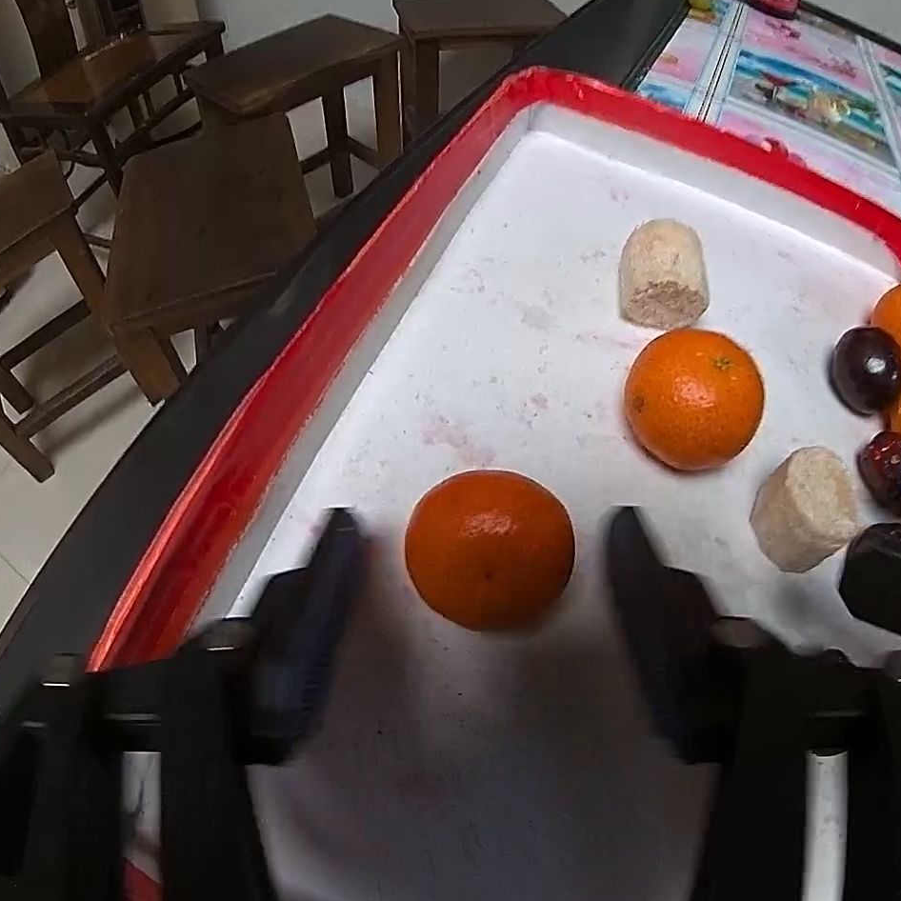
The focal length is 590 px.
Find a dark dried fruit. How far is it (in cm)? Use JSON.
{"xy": [869, 361], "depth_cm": 16.1}
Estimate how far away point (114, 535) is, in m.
0.135
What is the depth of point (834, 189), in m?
0.212
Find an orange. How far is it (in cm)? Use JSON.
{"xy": [693, 395], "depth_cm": 13.4}
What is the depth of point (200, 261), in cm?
60.9
